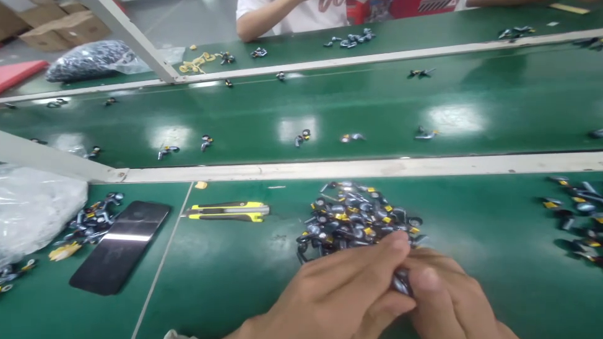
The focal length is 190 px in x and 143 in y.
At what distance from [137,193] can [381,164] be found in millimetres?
477

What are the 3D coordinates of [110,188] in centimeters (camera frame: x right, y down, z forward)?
(-40.6, 5.2, 39.2)

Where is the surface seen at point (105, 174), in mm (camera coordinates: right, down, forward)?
(-424, 15, 394)

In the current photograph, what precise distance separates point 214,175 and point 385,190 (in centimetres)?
30.9

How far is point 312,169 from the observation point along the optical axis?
0.355 meters

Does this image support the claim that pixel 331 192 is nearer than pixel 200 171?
Yes

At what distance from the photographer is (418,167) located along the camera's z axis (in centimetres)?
34.0

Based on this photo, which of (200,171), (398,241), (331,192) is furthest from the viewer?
(200,171)

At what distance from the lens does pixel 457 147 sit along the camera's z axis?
5.463ft

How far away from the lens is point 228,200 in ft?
1.132

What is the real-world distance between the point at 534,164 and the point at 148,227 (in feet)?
2.175

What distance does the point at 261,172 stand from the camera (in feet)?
1.197

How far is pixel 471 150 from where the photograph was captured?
1.692 metres

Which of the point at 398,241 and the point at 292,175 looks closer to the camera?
the point at 398,241

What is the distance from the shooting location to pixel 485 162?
34.1cm

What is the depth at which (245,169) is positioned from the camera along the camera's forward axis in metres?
0.373

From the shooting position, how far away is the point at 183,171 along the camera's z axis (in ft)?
1.269

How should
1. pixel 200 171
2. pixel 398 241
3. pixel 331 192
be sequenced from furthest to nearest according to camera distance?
pixel 200 171
pixel 331 192
pixel 398 241

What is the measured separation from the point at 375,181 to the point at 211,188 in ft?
0.957

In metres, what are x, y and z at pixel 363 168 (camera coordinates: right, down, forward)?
(0.108, -0.003, 0.347)

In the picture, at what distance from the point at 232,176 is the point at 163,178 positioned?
15.4 centimetres

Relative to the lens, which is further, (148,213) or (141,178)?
(141,178)

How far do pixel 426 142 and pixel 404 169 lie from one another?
1.690m
